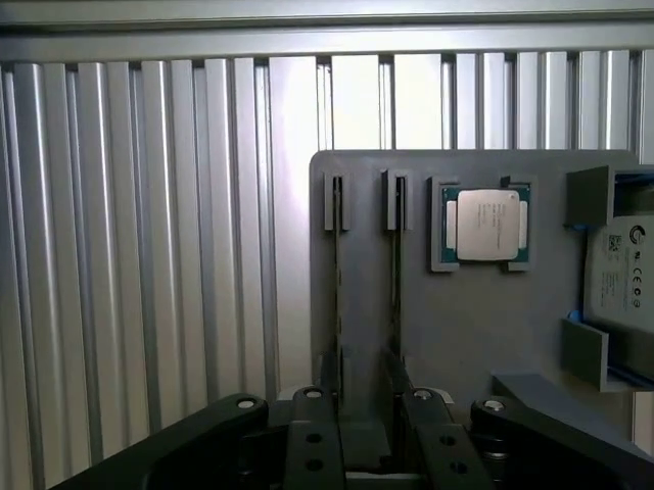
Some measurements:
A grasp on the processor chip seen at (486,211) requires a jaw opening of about 0.038 m.
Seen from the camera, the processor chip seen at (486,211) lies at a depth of 0.240 m.
